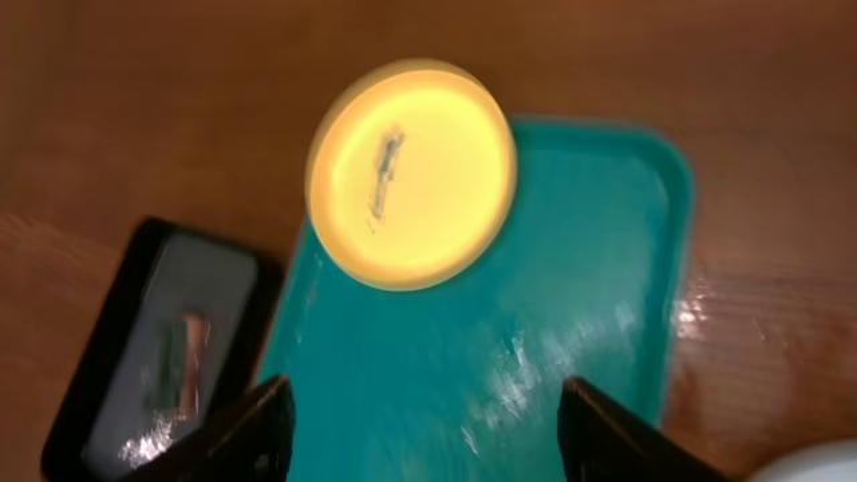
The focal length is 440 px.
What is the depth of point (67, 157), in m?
0.613
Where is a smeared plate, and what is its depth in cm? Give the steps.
Position in the image: (411, 174)
Edges: (330, 255), (490, 94)
Apparent span = √((490 - 330)² + (255 - 94)²) = 227 px
Physical span ≈ 18.7 cm
Distance from the camera = focal length × physical span / apparent span = 440 × 18.7 / 227 = 36.2 cm
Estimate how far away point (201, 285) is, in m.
0.442
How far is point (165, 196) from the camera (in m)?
0.507
